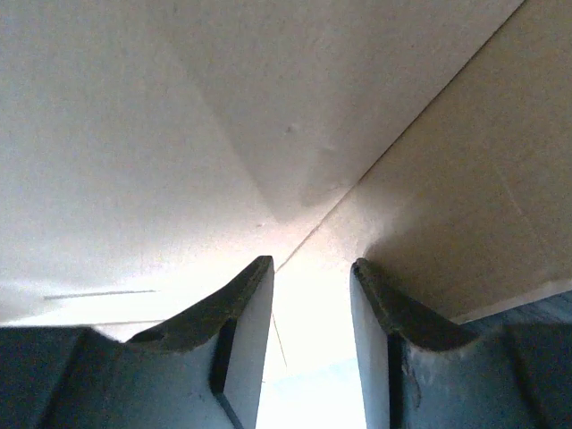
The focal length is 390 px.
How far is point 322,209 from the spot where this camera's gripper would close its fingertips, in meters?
0.023

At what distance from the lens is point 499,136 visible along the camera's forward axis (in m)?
0.094

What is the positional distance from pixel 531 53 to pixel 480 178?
0.105 ft

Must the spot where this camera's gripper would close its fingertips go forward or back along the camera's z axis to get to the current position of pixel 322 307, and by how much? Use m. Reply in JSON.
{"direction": "forward", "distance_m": 0.031}

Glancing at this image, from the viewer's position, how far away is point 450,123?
0.346ft

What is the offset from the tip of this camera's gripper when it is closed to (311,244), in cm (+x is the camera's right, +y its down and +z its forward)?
(0.2, -0.6, 2.8)

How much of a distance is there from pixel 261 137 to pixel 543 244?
79mm

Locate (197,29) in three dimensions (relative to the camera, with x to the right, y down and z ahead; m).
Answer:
(-0.018, -0.037, 0.079)

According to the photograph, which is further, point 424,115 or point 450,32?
point 424,115

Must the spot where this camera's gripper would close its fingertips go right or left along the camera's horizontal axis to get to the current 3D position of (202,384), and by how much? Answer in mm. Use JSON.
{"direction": "left", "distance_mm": 23}

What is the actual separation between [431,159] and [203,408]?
0.090m

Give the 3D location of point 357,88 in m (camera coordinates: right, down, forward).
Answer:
(0.019, -0.033, 0.100)

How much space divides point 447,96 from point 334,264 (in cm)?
8.5

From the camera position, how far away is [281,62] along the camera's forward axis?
0.089 meters

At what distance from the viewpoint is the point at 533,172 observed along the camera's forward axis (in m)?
0.088

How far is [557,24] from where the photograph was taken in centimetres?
7.8

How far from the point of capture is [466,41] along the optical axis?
90mm

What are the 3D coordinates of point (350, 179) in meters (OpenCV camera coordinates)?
(0.024, -0.013, 0.140)

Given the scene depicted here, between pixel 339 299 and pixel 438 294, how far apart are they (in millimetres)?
56

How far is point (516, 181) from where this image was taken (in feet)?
0.301

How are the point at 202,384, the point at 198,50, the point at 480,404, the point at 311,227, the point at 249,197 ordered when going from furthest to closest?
the point at 311,227 > the point at 249,197 > the point at 198,50 > the point at 202,384 > the point at 480,404

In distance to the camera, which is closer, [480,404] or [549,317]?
[480,404]

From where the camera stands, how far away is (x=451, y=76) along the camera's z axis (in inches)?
3.92

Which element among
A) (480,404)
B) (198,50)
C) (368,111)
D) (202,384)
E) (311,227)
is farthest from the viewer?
(311,227)

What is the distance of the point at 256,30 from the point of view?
0.081 m

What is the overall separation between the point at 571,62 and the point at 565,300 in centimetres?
5.4
